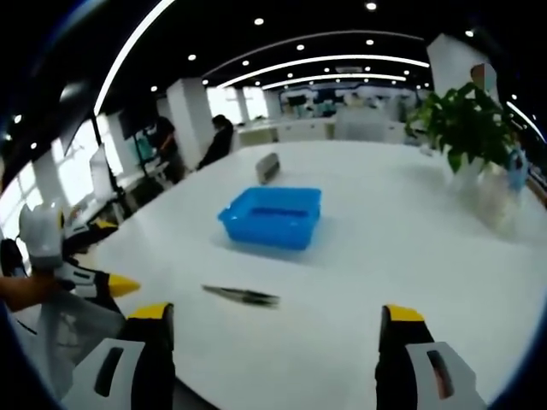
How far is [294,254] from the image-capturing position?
0.285 metres

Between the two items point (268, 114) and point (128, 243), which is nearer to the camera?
point (128, 243)

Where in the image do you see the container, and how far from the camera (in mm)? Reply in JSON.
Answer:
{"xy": [271, 215], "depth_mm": 389}

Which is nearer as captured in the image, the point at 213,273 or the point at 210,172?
the point at 213,273

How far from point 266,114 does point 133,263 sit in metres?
5.901

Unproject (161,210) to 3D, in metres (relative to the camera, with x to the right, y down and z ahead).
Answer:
(-0.410, -0.025, 0.561)

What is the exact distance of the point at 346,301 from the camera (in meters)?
0.197

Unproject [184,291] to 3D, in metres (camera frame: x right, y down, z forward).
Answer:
(-0.149, 0.120, 0.250)

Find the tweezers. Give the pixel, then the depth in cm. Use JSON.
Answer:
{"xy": [242, 295], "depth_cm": 23.3}

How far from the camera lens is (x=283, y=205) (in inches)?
15.23

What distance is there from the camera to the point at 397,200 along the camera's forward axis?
1.151ft

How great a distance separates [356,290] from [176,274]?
298mm

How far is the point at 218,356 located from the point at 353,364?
151 millimetres

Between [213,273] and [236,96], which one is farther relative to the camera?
[236,96]

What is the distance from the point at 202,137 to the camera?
11.289 feet

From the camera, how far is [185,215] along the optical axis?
48.1cm

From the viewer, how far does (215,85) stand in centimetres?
390.0

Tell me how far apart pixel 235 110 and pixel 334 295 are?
5824 millimetres

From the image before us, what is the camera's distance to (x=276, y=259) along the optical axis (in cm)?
28.3
